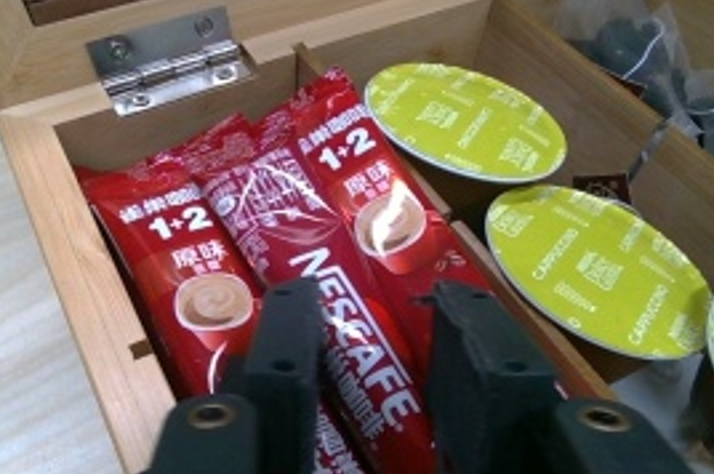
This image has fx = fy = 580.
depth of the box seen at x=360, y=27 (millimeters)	165
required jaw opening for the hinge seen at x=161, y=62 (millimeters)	20
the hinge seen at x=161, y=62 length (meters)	0.037
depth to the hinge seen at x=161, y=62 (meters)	0.152
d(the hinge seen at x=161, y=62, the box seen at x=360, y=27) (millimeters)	57
